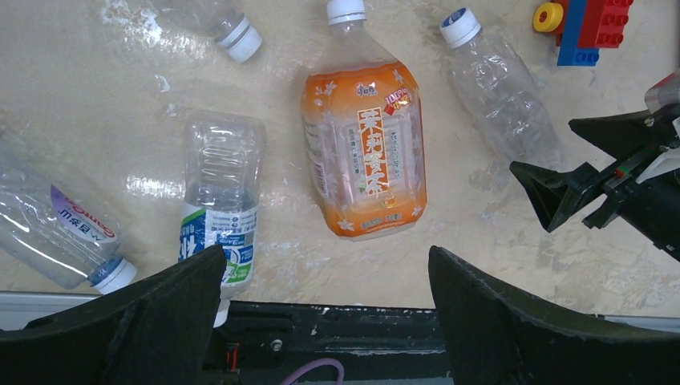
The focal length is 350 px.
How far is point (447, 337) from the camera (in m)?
0.121
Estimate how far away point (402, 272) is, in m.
0.430
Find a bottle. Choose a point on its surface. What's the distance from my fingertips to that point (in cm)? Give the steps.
Where the fingertips would meet: at (326, 252), depth: about 14.8 cm
Bottle: at (360, 94), depth: about 26.4 cm
Ahead = object depth - fingertip depth = 26.4 - 14.8 = 11.6 cm
Right of the fingertips: about 1.9 cm
Down from the fingertips: about -10.2 cm
Total distance = sqrt(ahead^2 + right^2 + down^2) = sqrt(11.6^2 + 1.9^2 + (-10.2)^2) = 15.6 cm
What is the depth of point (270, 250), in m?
0.370
